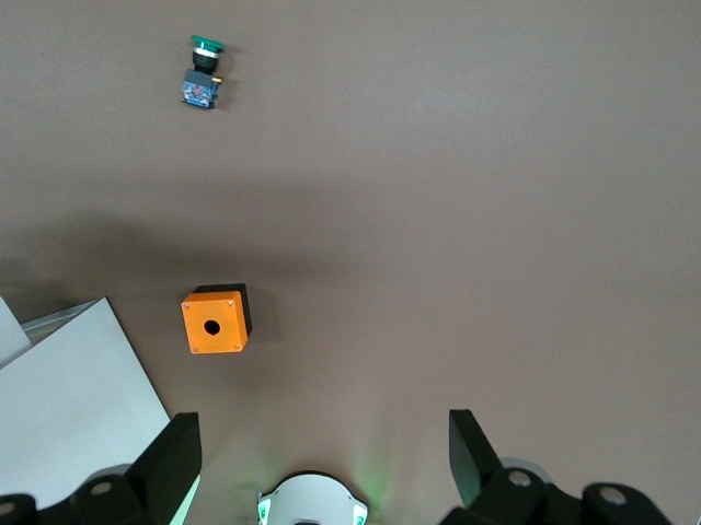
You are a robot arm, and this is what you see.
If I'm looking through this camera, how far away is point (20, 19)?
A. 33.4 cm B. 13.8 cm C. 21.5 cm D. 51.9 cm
D
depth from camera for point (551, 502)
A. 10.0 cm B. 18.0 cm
A
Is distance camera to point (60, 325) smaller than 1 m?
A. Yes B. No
A
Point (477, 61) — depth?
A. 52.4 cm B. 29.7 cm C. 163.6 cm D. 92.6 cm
A
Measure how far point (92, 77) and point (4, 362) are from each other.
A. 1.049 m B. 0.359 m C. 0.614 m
B
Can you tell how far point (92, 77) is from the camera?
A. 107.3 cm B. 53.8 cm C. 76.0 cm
B
